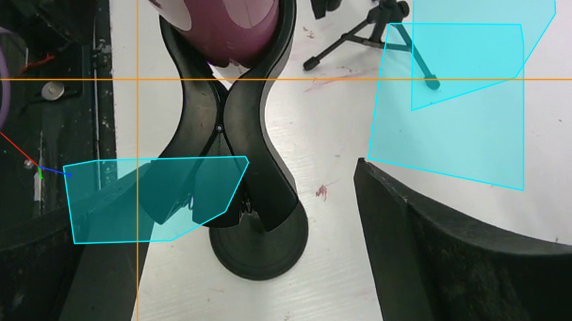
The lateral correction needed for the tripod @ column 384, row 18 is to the right.
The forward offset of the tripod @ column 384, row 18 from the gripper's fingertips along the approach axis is 0.312 meters.
